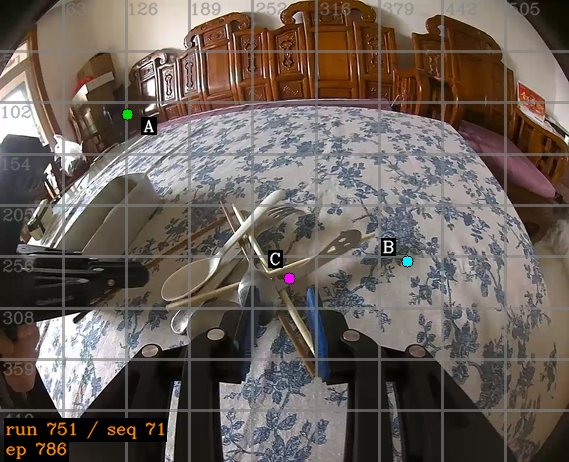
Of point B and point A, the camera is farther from point A.
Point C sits 7.0 inches from the camera.
